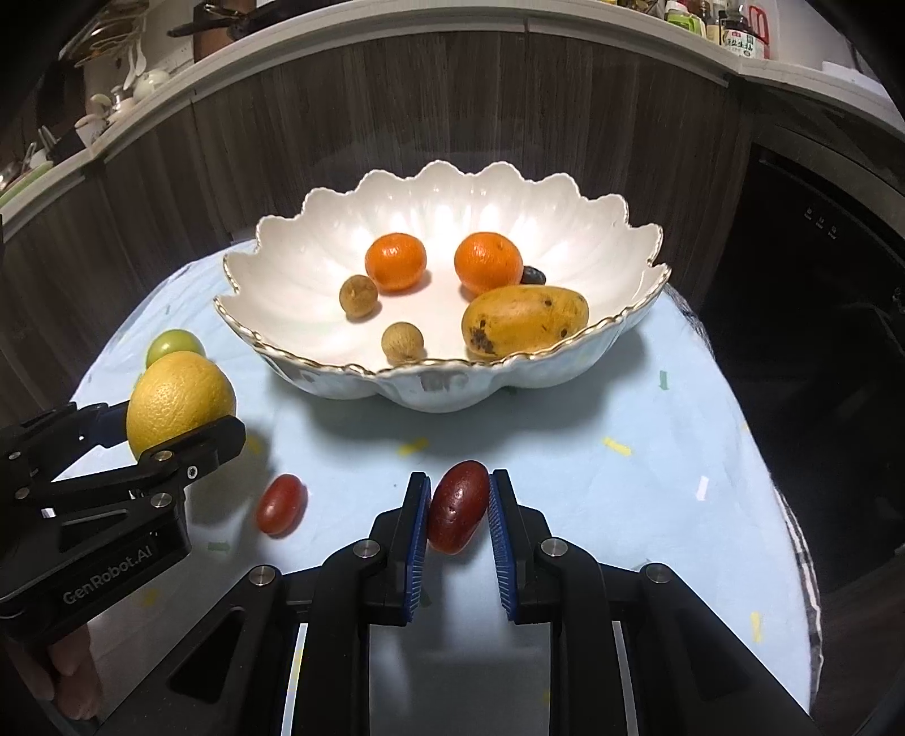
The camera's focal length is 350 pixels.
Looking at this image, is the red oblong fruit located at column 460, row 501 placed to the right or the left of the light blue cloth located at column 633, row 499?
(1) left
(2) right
1
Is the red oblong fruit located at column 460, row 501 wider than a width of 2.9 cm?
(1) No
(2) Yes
1
